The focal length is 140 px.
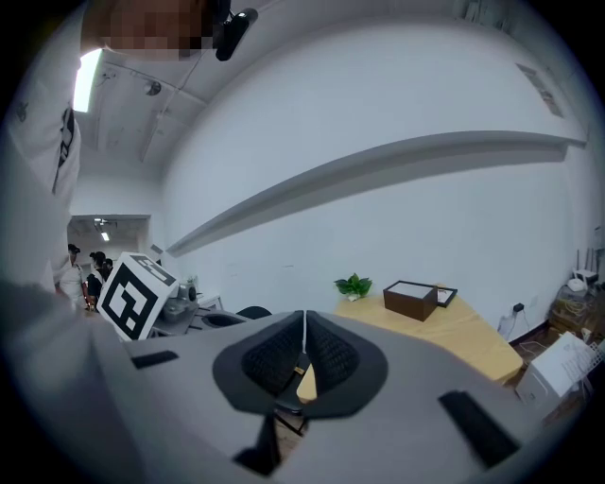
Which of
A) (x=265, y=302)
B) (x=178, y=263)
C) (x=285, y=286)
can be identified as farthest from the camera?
(x=178, y=263)

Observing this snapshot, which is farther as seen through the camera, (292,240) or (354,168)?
(292,240)

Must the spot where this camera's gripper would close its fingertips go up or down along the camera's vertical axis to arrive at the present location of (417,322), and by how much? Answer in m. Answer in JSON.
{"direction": "down", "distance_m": 0.261}

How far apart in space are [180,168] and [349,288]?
8.117 ft

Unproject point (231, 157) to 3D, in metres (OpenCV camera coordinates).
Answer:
(-0.593, -0.686, 0.991)

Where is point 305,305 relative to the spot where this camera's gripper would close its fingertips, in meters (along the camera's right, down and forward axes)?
(0.020, 0.405, 0.859)

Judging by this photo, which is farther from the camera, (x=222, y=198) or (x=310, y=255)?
(x=222, y=198)

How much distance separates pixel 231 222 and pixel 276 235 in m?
0.53

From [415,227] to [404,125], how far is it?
0.54m

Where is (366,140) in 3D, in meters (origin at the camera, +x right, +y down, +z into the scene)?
(0.309, -0.503, 0.589)

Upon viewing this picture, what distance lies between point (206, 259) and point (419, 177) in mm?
2043

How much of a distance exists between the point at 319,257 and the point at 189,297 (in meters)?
0.79

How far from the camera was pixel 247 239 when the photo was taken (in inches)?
45.46

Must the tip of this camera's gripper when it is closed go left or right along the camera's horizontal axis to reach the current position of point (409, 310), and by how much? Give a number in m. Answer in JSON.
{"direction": "right", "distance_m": 0.438}

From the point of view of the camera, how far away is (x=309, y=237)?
92.0cm

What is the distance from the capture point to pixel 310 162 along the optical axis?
0.72m

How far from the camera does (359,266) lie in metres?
0.80

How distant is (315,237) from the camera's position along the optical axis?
905mm

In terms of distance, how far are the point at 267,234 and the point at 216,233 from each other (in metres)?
0.70

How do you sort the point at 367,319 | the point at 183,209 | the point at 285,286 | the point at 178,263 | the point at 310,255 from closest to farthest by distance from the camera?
the point at 367,319 < the point at 310,255 < the point at 285,286 < the point at 183,209 < the point at 178,263

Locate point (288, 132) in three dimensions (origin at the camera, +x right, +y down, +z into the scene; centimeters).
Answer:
(-9.5, -68.0, 76.4)

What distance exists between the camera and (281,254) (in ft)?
3.35

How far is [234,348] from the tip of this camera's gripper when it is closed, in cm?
5.9

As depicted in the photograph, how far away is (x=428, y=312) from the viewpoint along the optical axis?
1.387 feet

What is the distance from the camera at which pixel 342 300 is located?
0.83 metres

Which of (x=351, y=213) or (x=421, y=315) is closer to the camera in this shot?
(x=421, y=315)

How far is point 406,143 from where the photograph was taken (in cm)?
53.7
